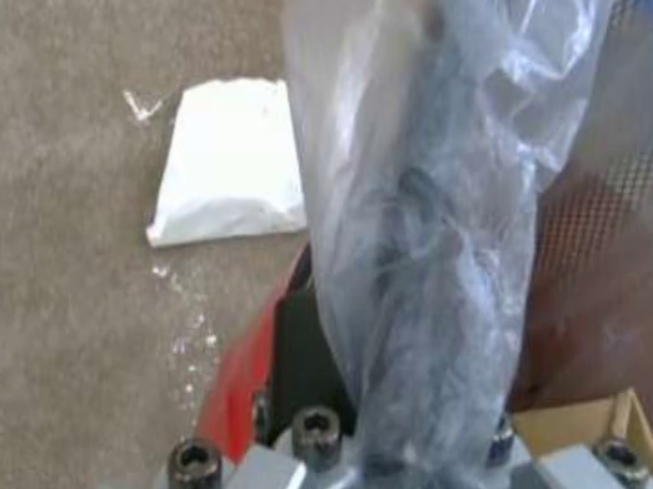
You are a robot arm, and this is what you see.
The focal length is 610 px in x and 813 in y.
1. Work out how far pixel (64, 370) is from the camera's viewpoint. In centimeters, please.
47.6 cm
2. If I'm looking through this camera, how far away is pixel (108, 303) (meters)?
0.503 m
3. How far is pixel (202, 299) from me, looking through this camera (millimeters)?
525 mm
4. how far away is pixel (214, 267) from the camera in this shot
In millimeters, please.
537 mm
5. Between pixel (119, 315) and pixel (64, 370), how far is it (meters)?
0.054 m
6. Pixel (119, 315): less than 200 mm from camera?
no
